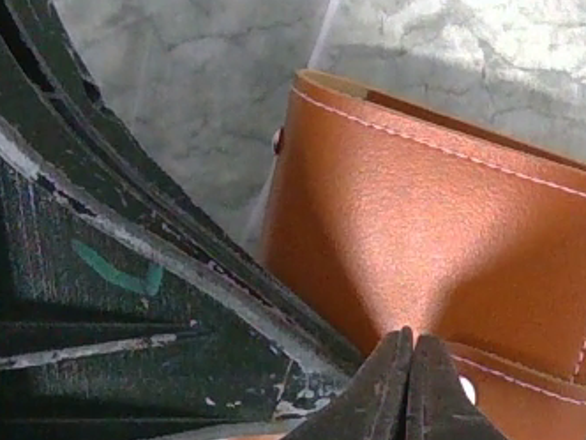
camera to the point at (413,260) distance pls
154 mm
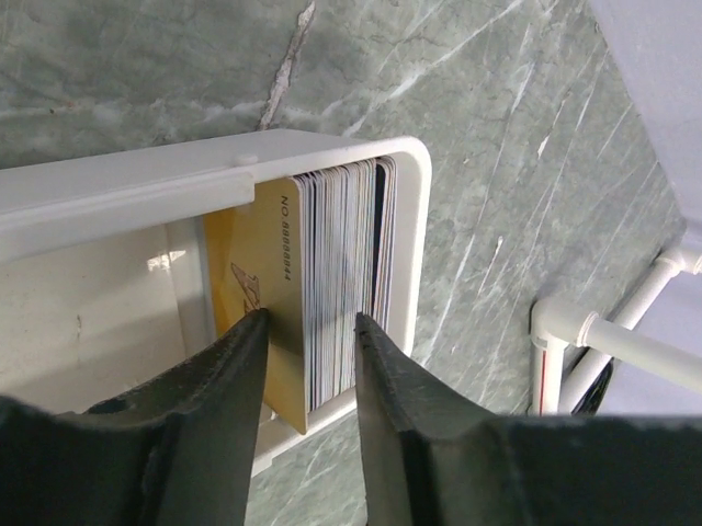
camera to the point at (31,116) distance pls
126 mm
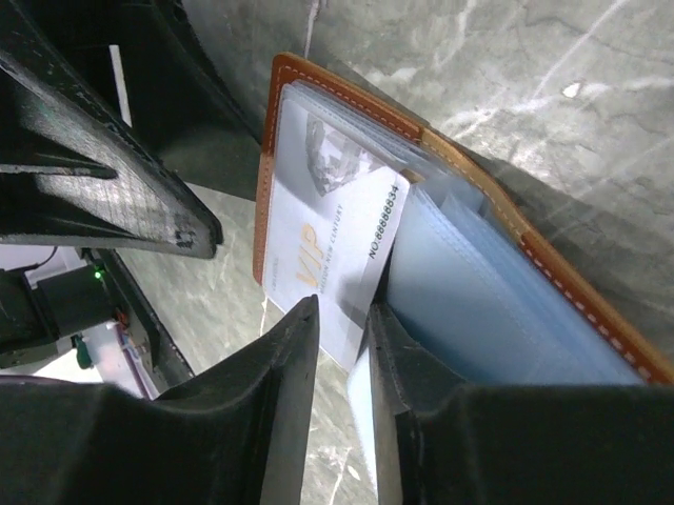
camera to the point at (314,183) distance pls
146 mm
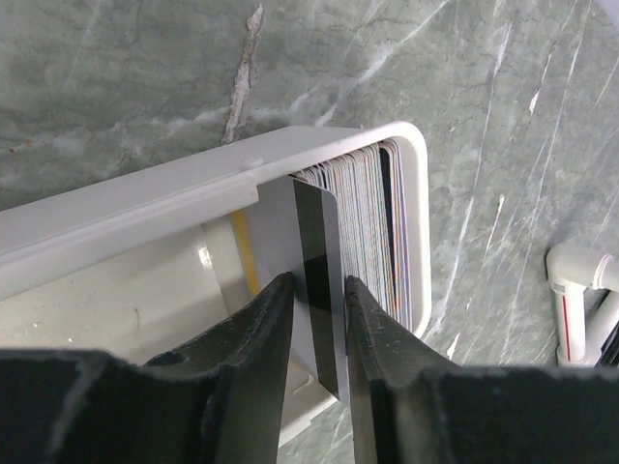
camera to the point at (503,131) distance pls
277 mm
